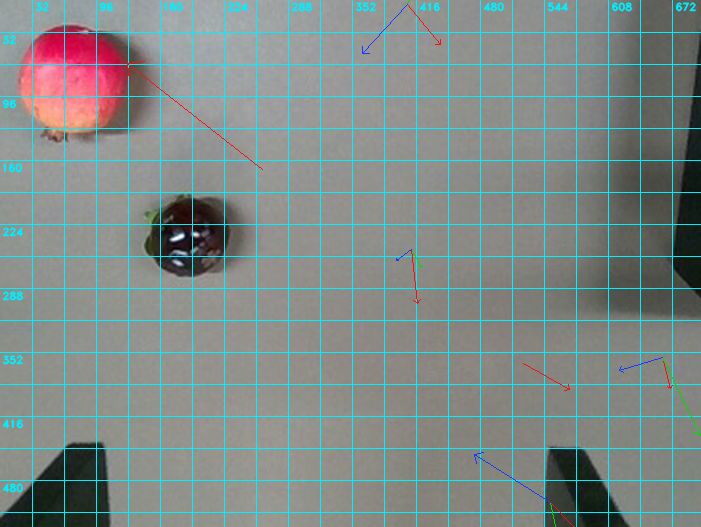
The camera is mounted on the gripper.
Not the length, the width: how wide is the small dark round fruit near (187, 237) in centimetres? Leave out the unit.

5.9

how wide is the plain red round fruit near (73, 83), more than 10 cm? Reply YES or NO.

NO

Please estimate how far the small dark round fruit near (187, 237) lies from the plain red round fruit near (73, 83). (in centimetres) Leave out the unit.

13.6

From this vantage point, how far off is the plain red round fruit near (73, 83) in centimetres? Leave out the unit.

52.8

